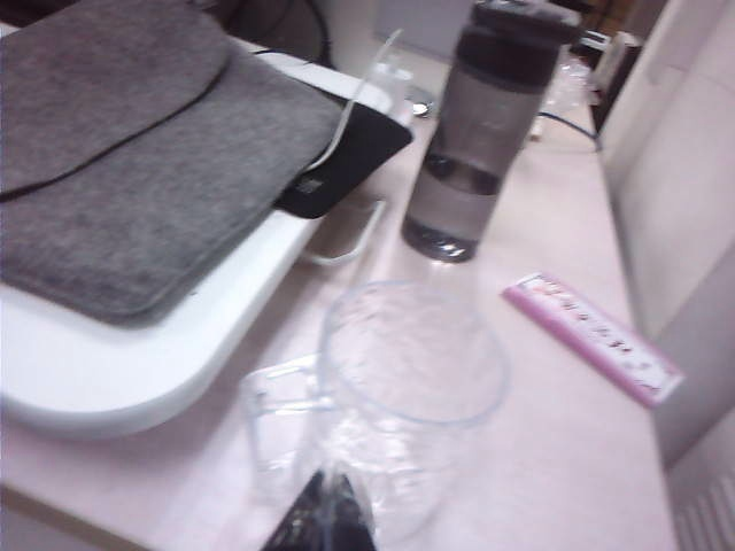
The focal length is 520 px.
Would you say the spot at pixel <702, 260> is behind the spot at pixel <155, 193>, depth-wise, from the camera's view?
Answer:
yep
Which one is less deep in the scene, the spot at pixel <15, 215> or the spot at pixel <80, 154>?
Answer:
The nearer one is the spot at pixel <15, 215>.
Roughly how much farther back than the spot at pixel <79, 285> is the spot at pixel <606, 511>?
Answer:
6 cm, approximately.
Quick one: depth of the spot at pixel <534, 258>?
Answer:
About 47 cm.
how far is the spot at pixel <702, 260> from the spot at pixel <80, 154> in real life
Answer:
~45 cm
How far apart, point to point, are the spot at pixel <534, 258> and the spot at pixel <79, 285>?
Answer:
It's about 37 cm.
Please determine how far apart the spot at pixel <606, 511> and the spot at pixel <15, 215> are.
Answer:
About 33 cm.
